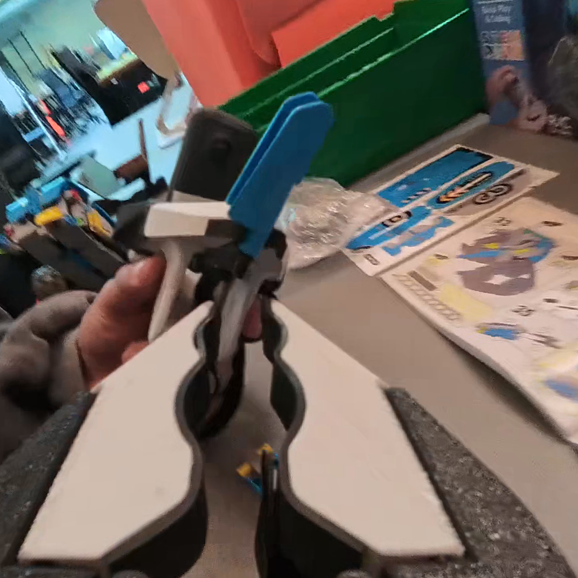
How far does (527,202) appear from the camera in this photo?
0.369m

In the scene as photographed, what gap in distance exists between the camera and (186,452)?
0.074 metres

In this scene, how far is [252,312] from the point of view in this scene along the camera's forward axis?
192mm

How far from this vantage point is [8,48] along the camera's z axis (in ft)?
16.744

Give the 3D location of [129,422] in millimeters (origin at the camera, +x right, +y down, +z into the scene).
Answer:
(-32, 27, 80)

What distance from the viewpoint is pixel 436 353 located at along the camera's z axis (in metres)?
0.284

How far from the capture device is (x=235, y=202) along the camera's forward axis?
137 mm

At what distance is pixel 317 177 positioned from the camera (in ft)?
1.613

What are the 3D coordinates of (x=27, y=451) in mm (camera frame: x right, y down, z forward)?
(-48, 30, 71)

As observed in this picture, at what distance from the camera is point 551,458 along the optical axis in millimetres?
208

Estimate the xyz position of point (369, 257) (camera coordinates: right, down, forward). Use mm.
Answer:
(66, -21, 394)

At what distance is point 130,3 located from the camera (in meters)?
1.047
